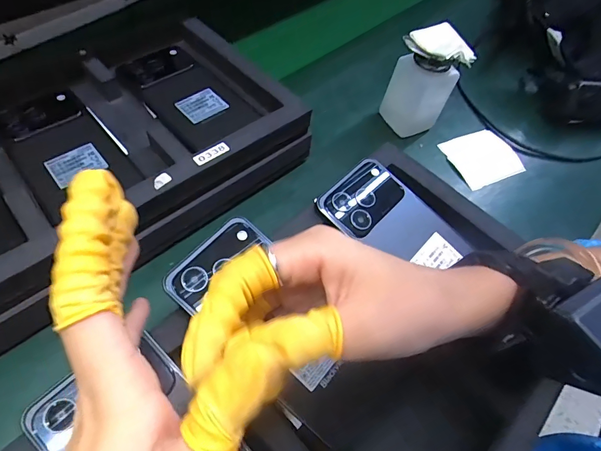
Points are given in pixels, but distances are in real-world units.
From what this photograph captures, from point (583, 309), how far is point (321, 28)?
520mm

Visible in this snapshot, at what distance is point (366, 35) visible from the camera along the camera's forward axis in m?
0.58

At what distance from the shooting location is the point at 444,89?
1.343ft

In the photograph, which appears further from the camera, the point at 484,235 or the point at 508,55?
the point at 508,55

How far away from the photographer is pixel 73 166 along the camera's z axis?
1.040 feet

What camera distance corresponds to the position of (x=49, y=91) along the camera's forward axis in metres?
0.37

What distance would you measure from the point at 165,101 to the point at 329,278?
299 mm

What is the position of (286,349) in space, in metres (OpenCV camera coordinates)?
(-0.005, 0.044, 0.134)

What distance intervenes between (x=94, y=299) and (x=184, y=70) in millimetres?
335

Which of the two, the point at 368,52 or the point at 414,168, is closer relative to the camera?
the point at 414,168

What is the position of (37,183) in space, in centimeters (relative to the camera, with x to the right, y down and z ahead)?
(-21.2, -3.4, 30.6)

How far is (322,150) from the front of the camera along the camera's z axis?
0.42 meters

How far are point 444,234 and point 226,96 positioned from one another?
0.24 metres

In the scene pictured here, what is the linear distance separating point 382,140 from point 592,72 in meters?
0.32

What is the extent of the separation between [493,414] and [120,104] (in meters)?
0.41

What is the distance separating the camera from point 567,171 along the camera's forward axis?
0.48 meters

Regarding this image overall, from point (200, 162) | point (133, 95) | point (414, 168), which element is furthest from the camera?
point (133, 95)

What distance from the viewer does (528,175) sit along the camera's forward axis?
464 mm

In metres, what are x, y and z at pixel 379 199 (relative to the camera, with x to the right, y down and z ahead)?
(0.065, -0.021, 0.308)

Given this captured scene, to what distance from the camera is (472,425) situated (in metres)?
0.25

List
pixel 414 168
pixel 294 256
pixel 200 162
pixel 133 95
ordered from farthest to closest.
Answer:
pixel 133 95
pixel 414 168
pixel 200 162
pixel 294 256

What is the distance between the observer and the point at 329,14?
0.58 m

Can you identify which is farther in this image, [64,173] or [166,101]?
[166,101]
